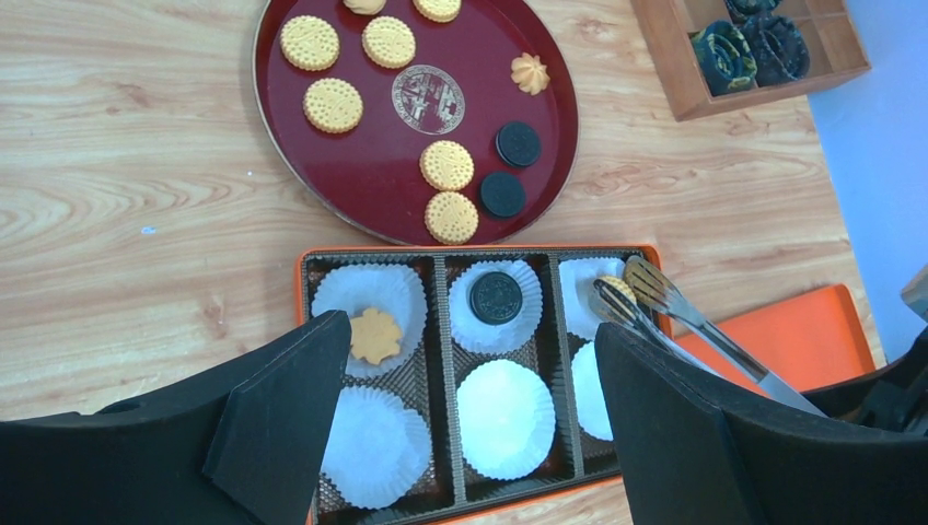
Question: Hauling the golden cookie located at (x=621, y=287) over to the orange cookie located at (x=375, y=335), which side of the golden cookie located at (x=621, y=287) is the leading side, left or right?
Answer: left

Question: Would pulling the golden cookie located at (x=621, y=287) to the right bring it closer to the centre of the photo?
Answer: no

